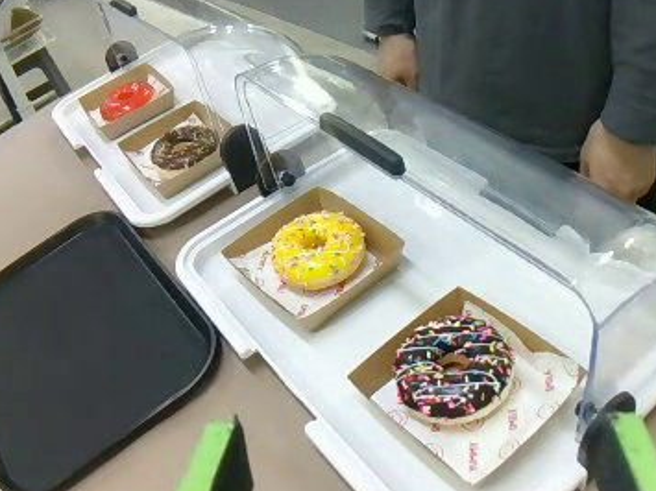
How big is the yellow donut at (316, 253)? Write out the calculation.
Physical size ≈ 9.1 cm
Edges: (272, 251), (363, 251)
Apparent size = 363 − 272 = 91 px
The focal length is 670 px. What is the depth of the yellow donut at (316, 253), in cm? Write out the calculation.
Distance from the camera = focal length × physical size ÷ apparent size = 670 × 9.1 ÷ 91 = 67.0 cm
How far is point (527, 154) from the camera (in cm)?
46.4
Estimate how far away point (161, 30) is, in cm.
71.0
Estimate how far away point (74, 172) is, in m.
0.88
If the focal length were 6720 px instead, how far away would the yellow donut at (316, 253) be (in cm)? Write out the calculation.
Distance from the camera = focal length × physical size ÷ apparent size = 6720 × 9.1 ÷ 91 = 672.0 cm
